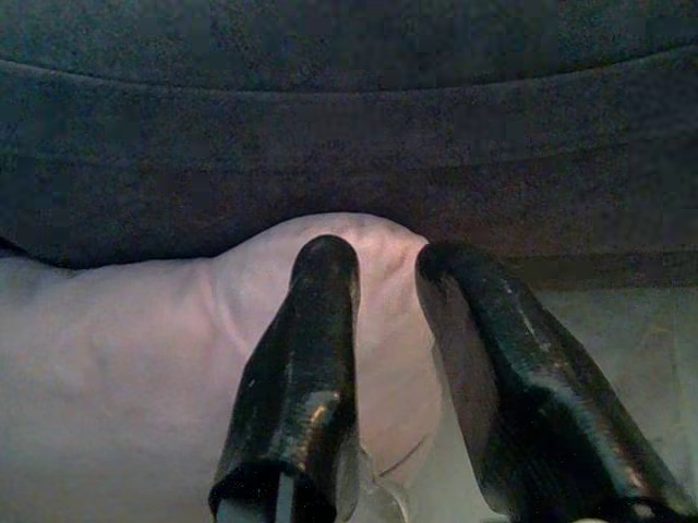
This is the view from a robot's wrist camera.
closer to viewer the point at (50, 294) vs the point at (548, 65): the point at (548, 65)
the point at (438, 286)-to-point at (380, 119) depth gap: 0.12 m
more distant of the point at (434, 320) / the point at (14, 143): the point at (14, 143)
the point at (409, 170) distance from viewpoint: 0.24 m
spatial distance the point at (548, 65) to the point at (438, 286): 0.16 m
